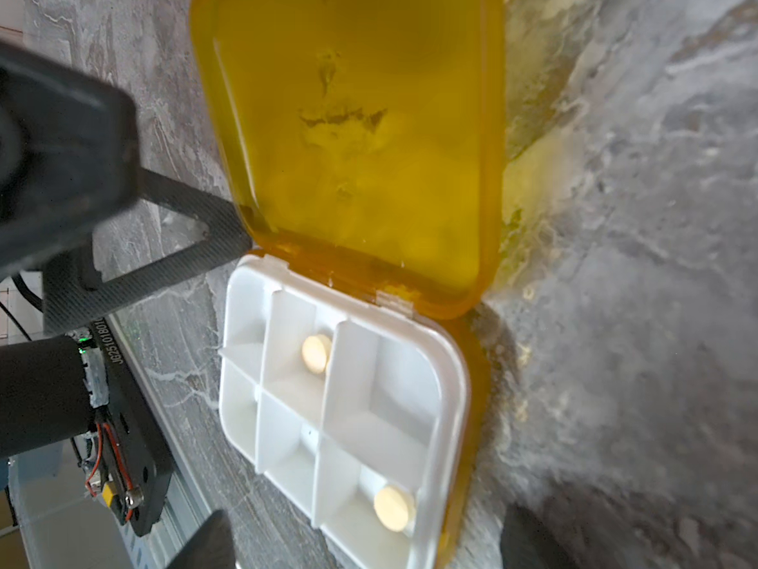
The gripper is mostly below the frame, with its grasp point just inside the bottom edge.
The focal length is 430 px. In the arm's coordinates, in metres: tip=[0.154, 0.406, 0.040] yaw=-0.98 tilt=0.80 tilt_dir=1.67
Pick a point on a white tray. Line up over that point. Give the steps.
White tray: at (348, 403)
Spot straight below the gripper: (414, 506)
Gap right in the image: about -0.023 m
Gap up in the image: about 0.019 m
Image right, in the arm's axes = (cos(yaw), sin(yaw)) = (cos(-0.98), sin(-0.98)) = (0.557, -0.830)
Image up, in the arm's axes = (-sin(yaw), cos(yaw)) = (0.830, 0.557)
Move = gap right * image right + gap up * image up = -0.023 * (0.557, -0.830) + 0.019 * (0.830, 0.557) = (0.003, 0.030) m
Target = tip + move = (0.154, 0.406) + (0.003, 0.030) = (0.157, 0.436) m
Length of the move = sqrt(0.003^2 + 0.030^2) = 0.030 m
Lined up before moving (within 0.02 m)? 0.030 >= 0.02, so no
